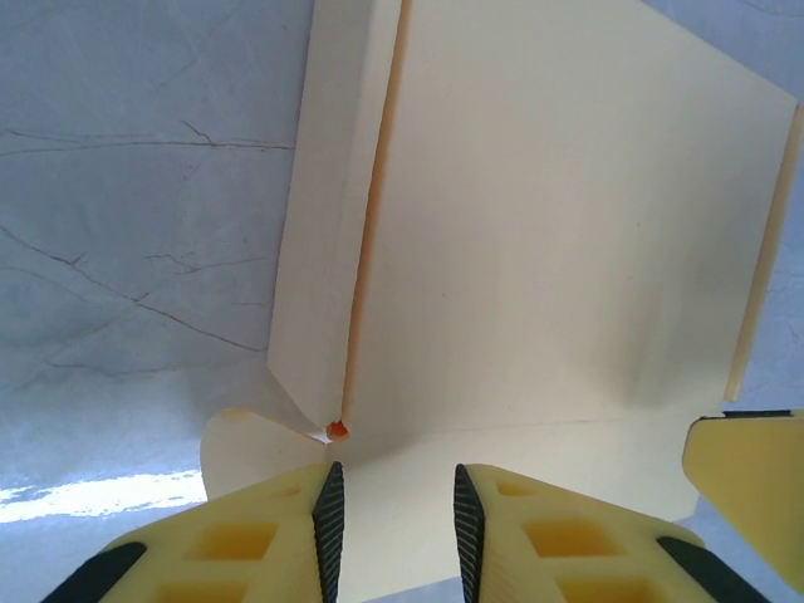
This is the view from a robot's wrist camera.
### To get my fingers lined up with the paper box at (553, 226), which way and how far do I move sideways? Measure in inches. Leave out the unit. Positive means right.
1.5

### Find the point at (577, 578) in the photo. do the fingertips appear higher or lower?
higher

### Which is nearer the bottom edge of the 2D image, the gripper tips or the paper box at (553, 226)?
the gripper tips

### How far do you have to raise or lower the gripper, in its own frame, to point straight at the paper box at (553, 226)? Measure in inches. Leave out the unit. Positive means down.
-1.4

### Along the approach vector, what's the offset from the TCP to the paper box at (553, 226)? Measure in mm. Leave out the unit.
48

